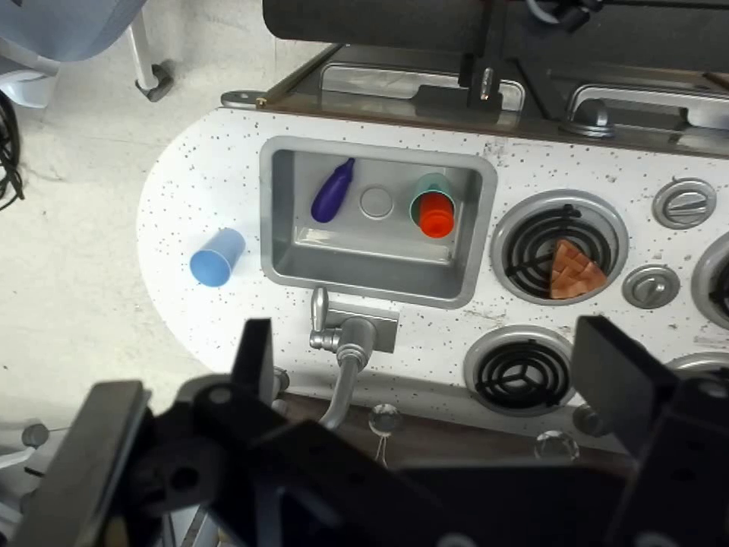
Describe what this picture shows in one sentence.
A view from above, past dark gripper parts, of a toy kitchen counter with a grey sink holding a purple eggplant and cups, a blue cup beside it, and stove burners with a brown wedge-shaped piece on one of them.
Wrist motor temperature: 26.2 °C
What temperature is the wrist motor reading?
26.2 °C
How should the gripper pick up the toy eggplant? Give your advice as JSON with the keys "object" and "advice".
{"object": "toy eggplant", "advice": "Come down from above, close the fingers gently across the narrow width of its body, and lift straight up to clear the sink walls."}
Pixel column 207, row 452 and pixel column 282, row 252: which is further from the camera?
Pixel column 282, row 252
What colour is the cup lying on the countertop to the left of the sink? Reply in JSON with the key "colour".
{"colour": "blue"}
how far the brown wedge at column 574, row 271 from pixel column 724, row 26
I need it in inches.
10.5 inches
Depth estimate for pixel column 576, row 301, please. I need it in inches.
25.0 inches
